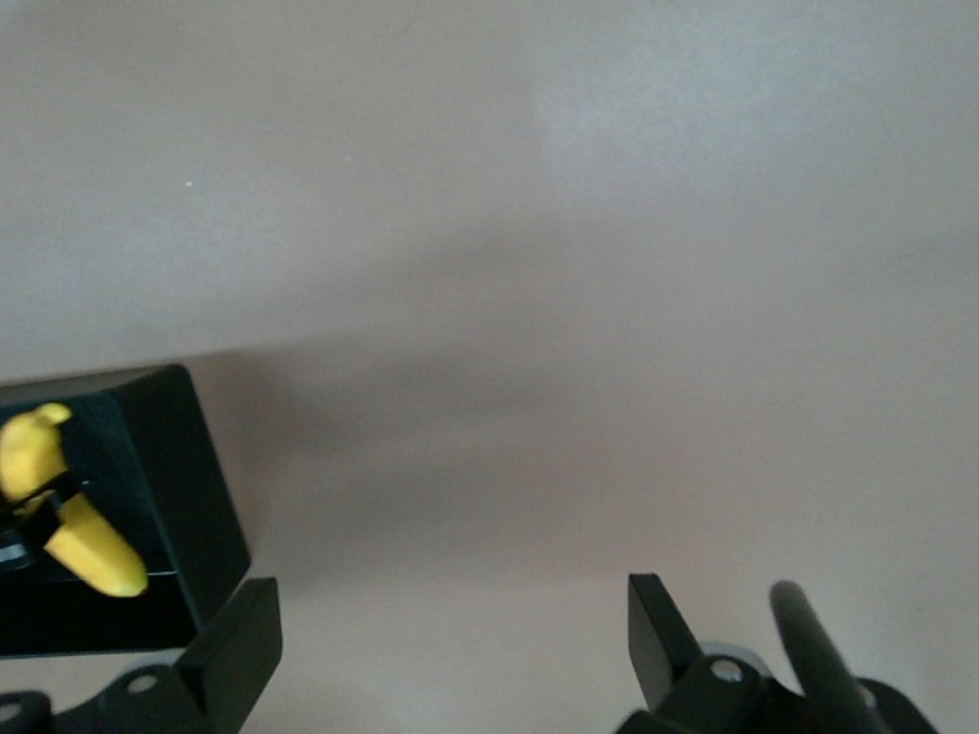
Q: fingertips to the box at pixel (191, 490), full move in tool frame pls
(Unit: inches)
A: Move 9.6 inches to the left, 3.2 inches down and 13.1 inches forward.
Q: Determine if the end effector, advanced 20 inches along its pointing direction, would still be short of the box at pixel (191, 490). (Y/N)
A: N
